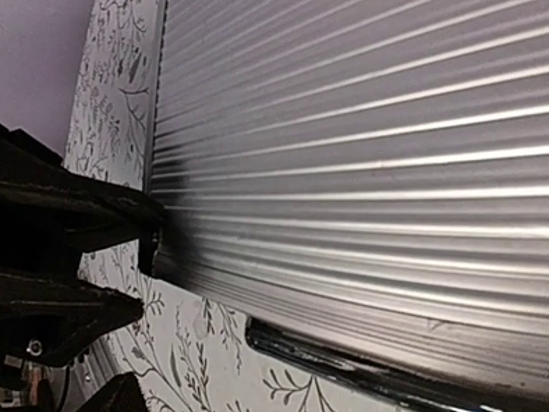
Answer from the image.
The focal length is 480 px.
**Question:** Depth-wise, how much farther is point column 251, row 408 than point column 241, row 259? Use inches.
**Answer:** about 4.2 inches

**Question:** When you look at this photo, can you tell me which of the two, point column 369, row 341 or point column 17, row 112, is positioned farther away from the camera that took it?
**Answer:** point column 17, row 112

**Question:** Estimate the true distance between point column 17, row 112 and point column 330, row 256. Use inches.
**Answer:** about 27.8 inches

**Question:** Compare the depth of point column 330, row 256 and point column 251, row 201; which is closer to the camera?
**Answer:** point column 330, row 256

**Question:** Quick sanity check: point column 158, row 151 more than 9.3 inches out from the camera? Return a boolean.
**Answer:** false

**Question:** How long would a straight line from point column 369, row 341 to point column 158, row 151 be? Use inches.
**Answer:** about 3.9 inches

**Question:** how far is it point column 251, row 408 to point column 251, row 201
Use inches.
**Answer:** about 5.8 inches

